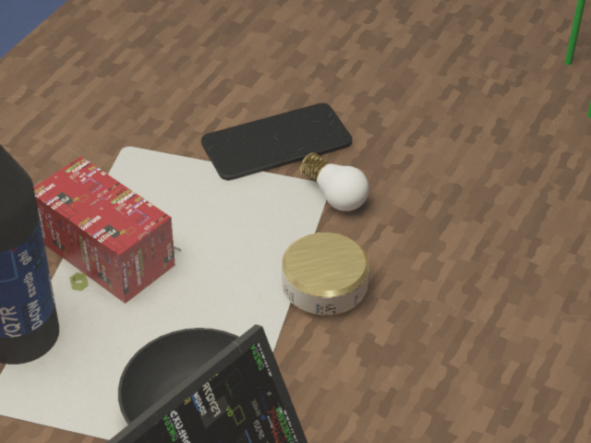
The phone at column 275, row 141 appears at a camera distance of 1.38 metres.
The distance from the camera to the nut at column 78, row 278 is 1.24 metres.
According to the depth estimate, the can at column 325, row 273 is 1.21 metres from the camera.
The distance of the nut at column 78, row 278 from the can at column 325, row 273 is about 0.24 metres.
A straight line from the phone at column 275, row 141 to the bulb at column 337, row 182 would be 0.12 metres long.
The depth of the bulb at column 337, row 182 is 1.29 metres.
